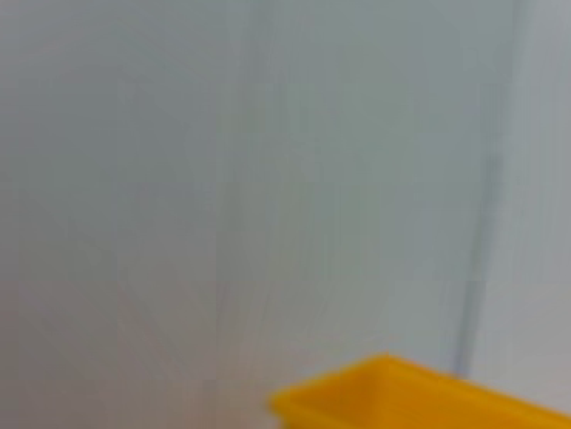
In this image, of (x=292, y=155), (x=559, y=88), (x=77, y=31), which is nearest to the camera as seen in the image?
(x=77, y=31)

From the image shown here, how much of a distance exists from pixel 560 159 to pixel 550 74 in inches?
3.17

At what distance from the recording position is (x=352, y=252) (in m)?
0.77

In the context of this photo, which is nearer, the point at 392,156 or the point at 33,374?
the point at 33,374

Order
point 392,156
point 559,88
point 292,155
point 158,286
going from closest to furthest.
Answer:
point 158,286, point 292,155, point 392,156, point 559,88

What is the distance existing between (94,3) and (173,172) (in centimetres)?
12.2

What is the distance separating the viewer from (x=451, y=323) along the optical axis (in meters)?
0.95

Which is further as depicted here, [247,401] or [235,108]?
[247,401]

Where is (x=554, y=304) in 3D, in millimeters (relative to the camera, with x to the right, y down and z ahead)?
(255, 85, 934)

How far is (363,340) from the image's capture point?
2.666 ft

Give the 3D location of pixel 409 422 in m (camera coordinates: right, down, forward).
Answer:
(0.085, 0.143, 0.672)

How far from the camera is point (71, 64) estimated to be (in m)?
0.48

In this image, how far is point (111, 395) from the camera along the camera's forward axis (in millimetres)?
568

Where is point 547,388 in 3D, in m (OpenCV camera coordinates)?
(0.249, 0.166, 0.947)

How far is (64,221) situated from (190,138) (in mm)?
105

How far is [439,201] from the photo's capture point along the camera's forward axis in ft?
2.85

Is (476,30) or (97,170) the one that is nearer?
(97,170)

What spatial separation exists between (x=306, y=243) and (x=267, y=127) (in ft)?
0.37

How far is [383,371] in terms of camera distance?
26.84 inches

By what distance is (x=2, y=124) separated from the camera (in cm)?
45.5

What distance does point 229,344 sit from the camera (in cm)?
65.6

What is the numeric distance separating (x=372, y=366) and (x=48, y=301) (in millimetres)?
260

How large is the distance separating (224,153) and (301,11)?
0.11 m
